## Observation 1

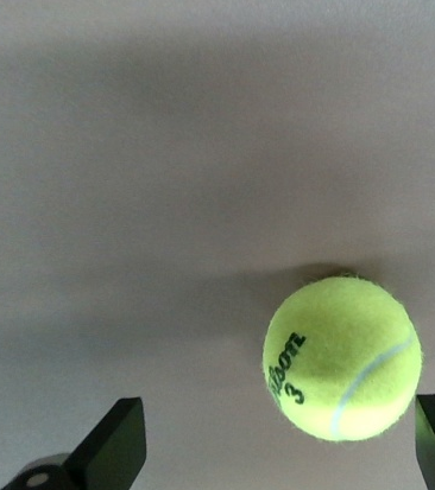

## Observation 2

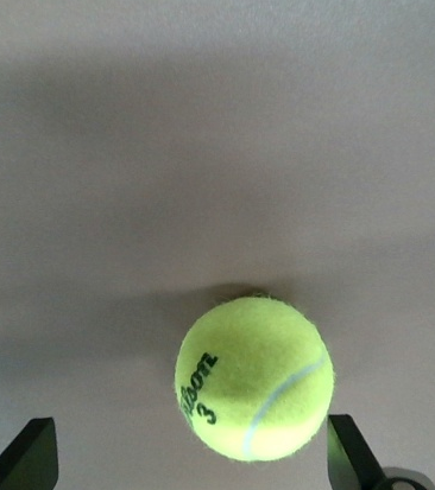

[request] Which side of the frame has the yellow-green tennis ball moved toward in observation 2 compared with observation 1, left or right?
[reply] left
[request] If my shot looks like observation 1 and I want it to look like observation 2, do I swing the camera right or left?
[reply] right
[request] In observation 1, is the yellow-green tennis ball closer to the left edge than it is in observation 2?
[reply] no
